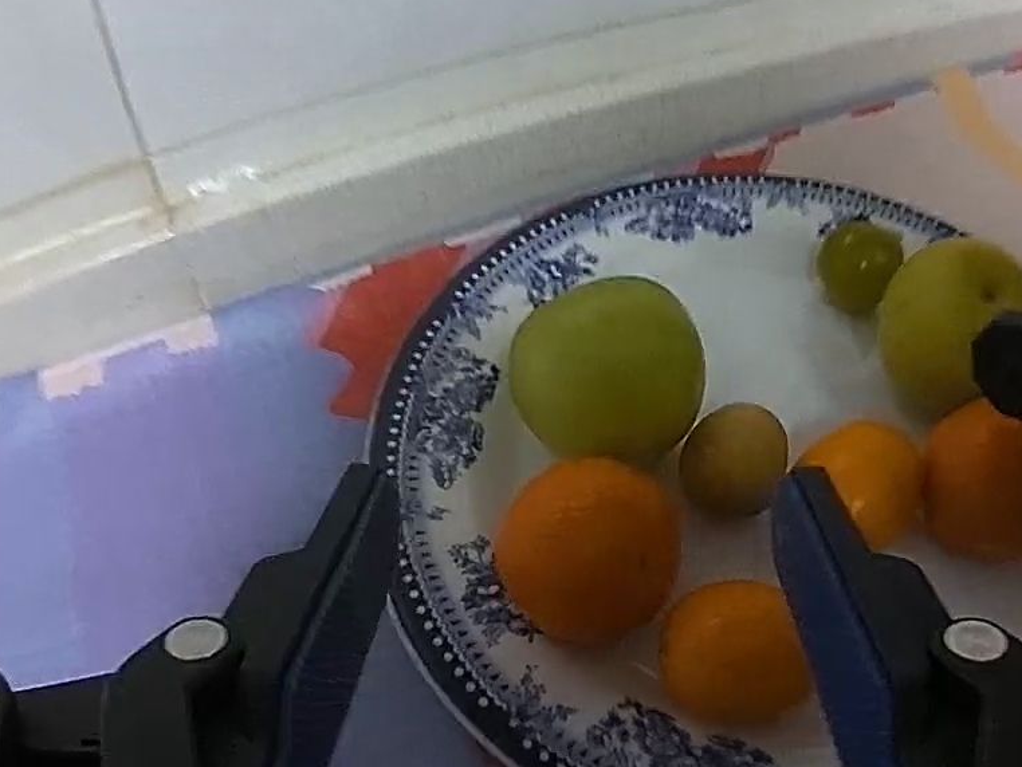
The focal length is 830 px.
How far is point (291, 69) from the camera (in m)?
0.228
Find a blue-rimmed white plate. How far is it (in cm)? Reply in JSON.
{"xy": [590, 726], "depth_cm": 15.4}
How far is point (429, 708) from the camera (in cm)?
16.6
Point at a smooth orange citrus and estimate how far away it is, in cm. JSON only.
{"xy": [590, 545], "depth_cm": 16.1}
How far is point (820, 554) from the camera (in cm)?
9.6
